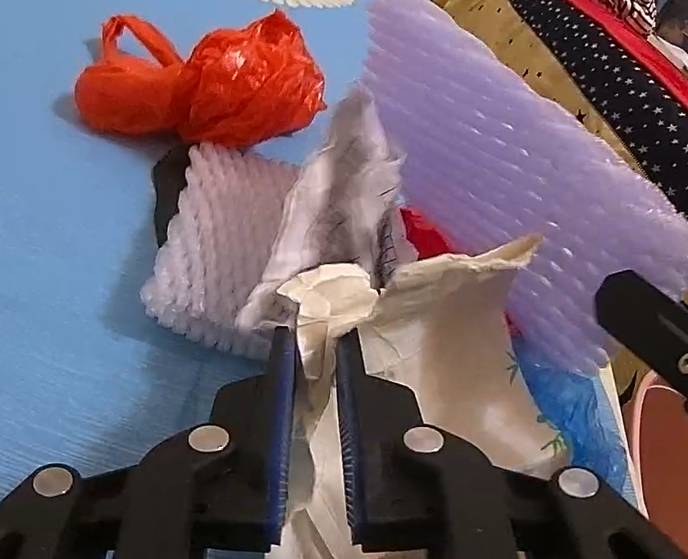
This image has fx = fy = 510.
[request] Depth of pixel x=157, y=236 from the viewer?
[reply] approximately 7.0 inches
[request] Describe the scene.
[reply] A black gripper is holding a piece of crumpled cream-coloured material over a light blue surface. Around it are a knotted orange-red plastic bag, pieces of pale foam netting, a crumpled whitish piece and some blue plastic. Patterned fabrics and part of a pinkish container are visible at the right.
[request] So how far is pixel x=232, y=85 from pixel x=157, y=236?
[reply] approximately 2.6 inches
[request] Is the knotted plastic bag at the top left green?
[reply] No, it's orange-red.
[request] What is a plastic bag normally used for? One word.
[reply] Carrying
[request] Tell me by how much pixel x=631, y=161 is farther from the camera than the point located at x=441, y=387.
[reply] approximately 15.3 inches
